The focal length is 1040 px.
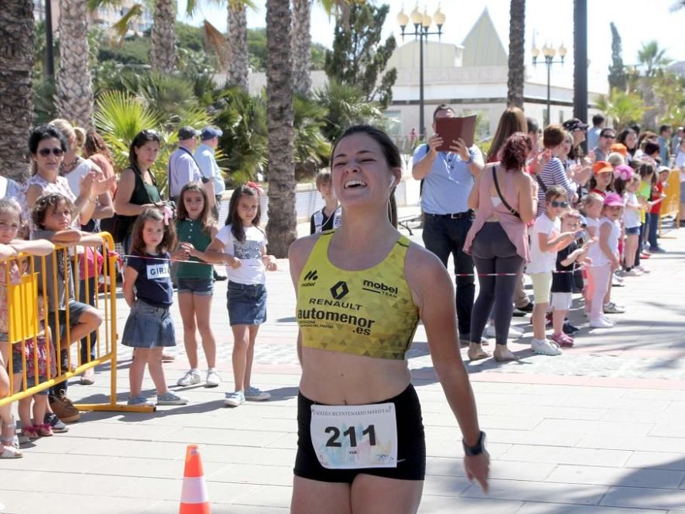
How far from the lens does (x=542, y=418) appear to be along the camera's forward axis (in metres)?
6.76

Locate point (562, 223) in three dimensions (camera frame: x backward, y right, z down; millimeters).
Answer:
(-9672, 2036, -307)

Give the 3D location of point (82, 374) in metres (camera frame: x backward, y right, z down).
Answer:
(-8.15, -2.03, 0.92)

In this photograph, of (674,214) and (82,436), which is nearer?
(82,436)

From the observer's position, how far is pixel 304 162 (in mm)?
23632

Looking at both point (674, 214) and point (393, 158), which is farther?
point (674, 214)

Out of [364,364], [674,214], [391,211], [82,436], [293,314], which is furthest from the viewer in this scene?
[674,214]

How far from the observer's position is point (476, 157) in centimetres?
932

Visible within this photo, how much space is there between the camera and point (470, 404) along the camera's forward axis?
3388 mm

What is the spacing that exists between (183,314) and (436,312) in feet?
15.6

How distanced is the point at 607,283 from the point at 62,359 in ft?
18.9

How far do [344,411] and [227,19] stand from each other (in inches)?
931

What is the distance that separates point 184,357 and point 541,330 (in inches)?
121

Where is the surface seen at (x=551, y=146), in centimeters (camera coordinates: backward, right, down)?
(-1064, 213, -112)

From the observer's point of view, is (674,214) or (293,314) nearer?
(293,314)

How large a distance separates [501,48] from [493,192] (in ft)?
236

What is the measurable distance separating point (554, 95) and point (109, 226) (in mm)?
57024

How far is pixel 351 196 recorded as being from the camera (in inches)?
133

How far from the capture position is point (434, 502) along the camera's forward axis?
5.15 meters

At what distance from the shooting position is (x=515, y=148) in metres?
8.33

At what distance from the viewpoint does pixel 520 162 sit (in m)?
8.42

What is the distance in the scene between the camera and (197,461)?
3940 mm

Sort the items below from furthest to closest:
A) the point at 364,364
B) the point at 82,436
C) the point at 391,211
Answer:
1. the point at 82,436
2. the point at 391,211
3. the point at 364,364
